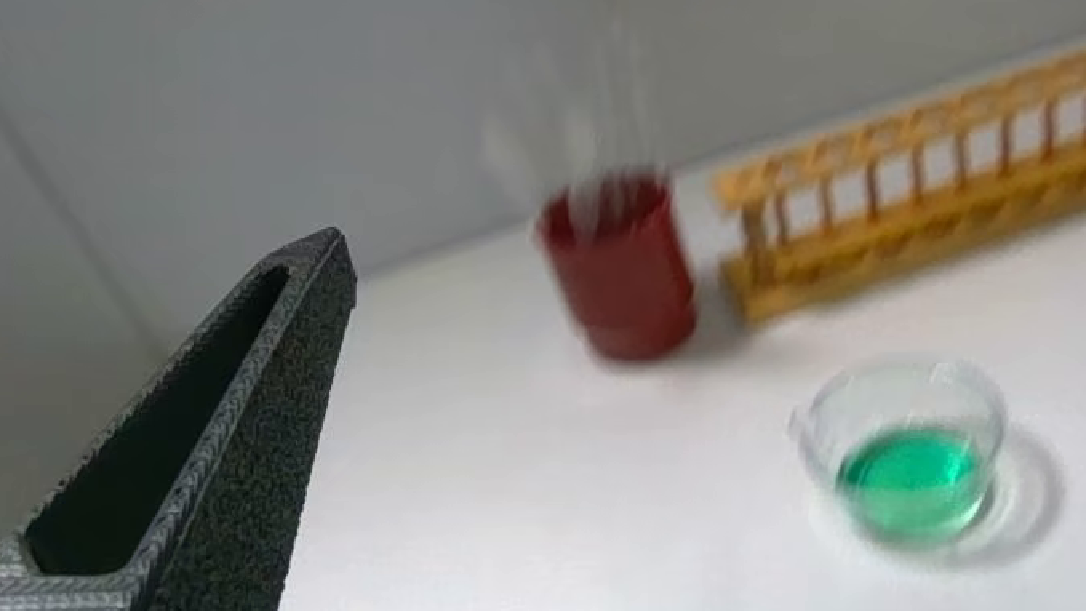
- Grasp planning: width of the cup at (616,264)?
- Approx. 7.2cm
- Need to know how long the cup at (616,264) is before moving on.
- Approx. 10.6cm
